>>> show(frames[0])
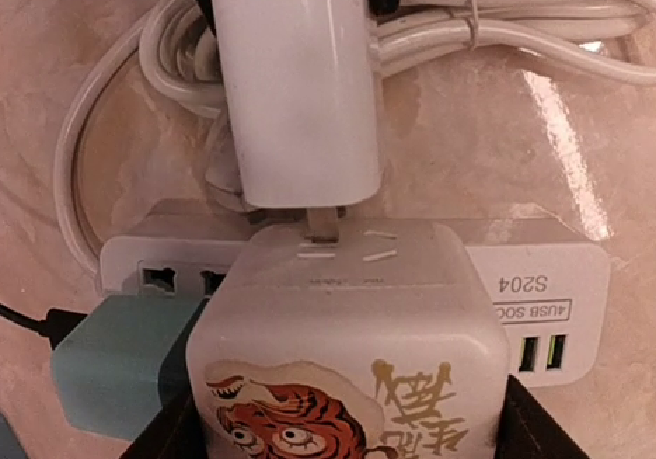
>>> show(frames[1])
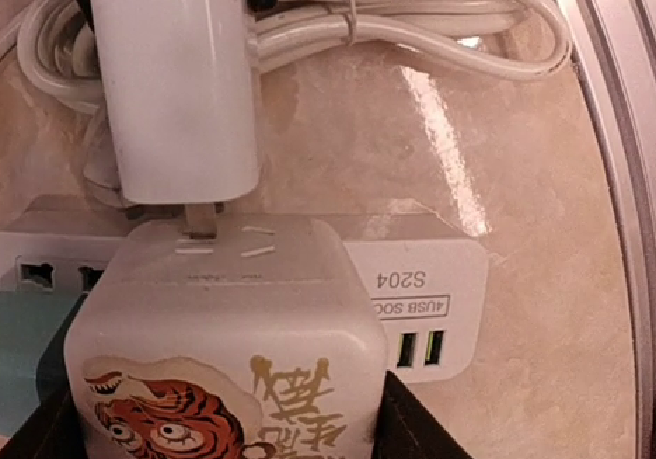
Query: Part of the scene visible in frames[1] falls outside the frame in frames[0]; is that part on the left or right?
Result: Right
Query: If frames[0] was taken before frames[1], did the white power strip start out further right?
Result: Yes
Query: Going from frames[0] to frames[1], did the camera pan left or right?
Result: Right
